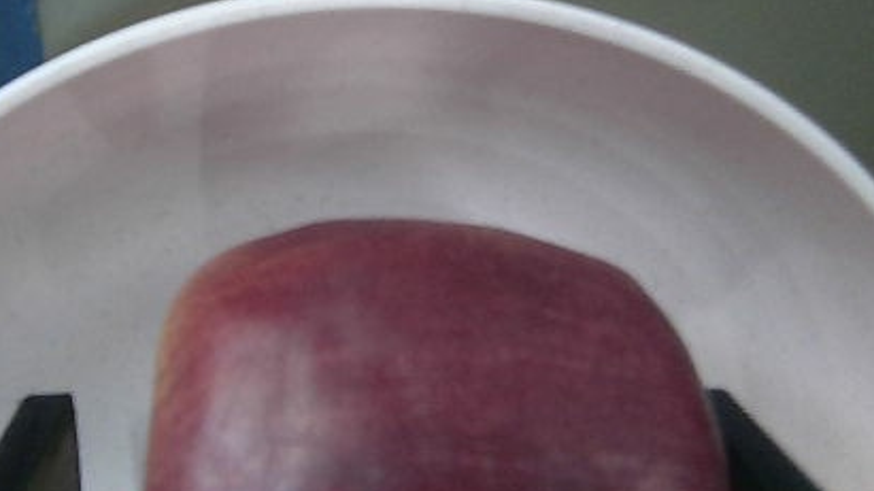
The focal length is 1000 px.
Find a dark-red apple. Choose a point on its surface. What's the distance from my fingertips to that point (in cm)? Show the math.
Where the fingertips would meet: pixel (371, 418), depth ≈ 15.9 cm
Dark-red apple: pixel (437, 468), depth ≈ 9.8 cm
Forward = object depth - fingertip depth = 9.8 - 15.9 = -6.1 cm
Right of the fingertips ≈ 0.2 cm
Down from the fingertips ≈ -1.0 cm
Straight-line distance = √(forward² + right² + down²) = √((-6.1)² + 0.2² + (-1.0)²) = 6.2 cm
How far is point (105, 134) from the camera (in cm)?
14.5
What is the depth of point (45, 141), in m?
0.141
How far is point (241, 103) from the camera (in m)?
0.145
